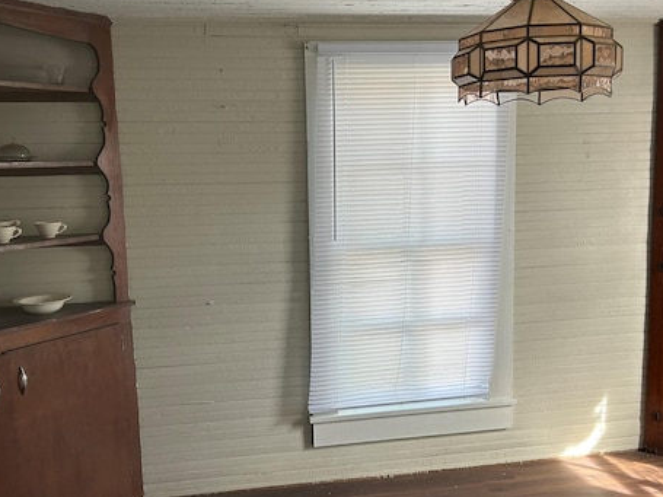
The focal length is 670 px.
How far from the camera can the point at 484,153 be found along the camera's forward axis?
317cm

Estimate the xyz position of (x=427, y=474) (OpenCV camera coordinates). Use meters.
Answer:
(0.48, 1.13, 3.36)

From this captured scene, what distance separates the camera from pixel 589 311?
342 cm

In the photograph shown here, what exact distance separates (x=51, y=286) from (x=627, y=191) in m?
2.78

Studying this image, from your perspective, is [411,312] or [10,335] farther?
[411,312]

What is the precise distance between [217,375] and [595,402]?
1.94 meters

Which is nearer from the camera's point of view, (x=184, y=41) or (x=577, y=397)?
(x=184, y=41)

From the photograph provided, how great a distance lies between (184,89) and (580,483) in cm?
260

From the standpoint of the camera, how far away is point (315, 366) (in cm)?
318

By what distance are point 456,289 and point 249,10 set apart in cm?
158

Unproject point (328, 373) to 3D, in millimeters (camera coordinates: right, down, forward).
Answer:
(-14, 593, 3195)

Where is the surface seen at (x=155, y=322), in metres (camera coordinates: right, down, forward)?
(-0.80, 0.34, 3.07)

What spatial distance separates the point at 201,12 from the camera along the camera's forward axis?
9.27 feet

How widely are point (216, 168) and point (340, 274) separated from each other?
74cm

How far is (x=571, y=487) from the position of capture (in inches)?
125

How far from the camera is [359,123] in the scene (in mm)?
3050

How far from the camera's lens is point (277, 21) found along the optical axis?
9.85ft

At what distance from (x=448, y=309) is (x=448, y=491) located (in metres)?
0.85

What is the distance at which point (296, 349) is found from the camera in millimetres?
3200

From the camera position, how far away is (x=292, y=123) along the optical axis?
121 inches
